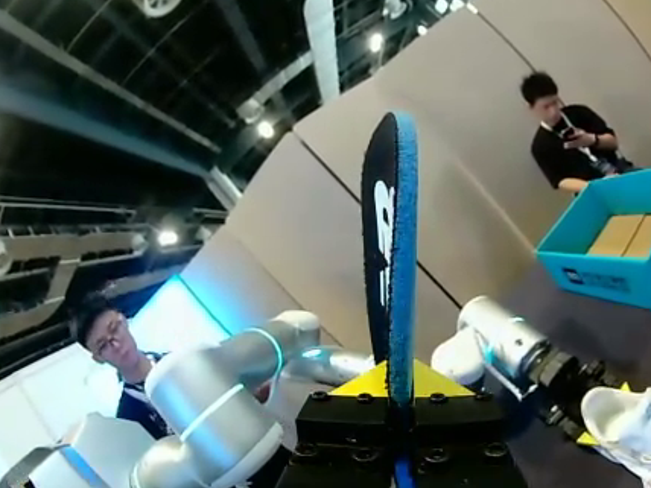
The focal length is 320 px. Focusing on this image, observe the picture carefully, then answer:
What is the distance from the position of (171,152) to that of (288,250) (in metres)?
4.602

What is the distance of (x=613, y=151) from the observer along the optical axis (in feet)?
3.664

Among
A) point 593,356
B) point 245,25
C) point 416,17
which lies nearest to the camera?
point 593,356

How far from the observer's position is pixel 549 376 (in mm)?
353

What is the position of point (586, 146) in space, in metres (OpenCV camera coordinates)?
(1.255, -0.504, 1.142)

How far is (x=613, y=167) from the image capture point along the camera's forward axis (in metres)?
1.087

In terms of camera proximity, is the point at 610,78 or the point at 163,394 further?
the point at 610,78

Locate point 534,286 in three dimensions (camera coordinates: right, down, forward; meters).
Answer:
(0.611, 0.130, 0.796)

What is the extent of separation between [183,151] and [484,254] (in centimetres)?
557.9

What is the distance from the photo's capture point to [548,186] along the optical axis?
163.8cm

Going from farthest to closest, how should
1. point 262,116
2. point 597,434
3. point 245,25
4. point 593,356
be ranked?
point 262,116
point 245,25
point 593,356
point 597,434

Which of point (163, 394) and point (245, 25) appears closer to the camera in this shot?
point (163, 394)

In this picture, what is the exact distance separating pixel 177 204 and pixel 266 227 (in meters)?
5.257

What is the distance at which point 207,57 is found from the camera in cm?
411.6

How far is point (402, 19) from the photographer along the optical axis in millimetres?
4859

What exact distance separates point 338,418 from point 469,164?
6.460 ft

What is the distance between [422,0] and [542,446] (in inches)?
254.99

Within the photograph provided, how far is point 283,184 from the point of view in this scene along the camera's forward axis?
5.938 feet

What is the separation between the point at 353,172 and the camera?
170.0cm

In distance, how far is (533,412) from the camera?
46.7cm

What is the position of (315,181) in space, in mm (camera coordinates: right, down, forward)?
(-60, -337, 1730)

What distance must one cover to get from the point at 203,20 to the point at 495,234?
14.419 feet

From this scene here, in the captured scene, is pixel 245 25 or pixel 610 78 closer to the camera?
pixel 610 78
